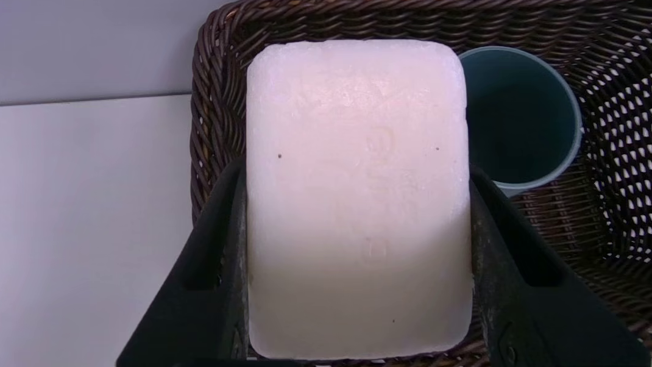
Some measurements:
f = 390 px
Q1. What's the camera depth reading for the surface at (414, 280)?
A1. 10.6 centimetres.

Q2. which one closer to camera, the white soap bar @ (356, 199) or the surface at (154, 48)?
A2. The white soap bar @ (356, 199).

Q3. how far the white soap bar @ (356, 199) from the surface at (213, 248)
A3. 3.9 centimetres.

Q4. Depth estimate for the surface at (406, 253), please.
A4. 10.6 centimetres.

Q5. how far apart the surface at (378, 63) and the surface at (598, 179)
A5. 25.8 centimetres.

